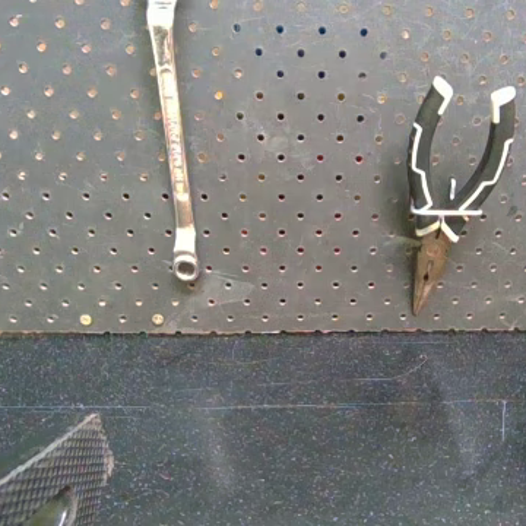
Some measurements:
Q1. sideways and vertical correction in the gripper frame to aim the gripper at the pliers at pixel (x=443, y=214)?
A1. 61 mm to the right, then 31 mm down

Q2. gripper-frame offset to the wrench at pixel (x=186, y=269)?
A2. 112 mm to the left, then 79 mm down, then 221 mm forward

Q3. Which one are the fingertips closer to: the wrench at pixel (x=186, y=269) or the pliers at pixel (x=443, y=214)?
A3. pliers

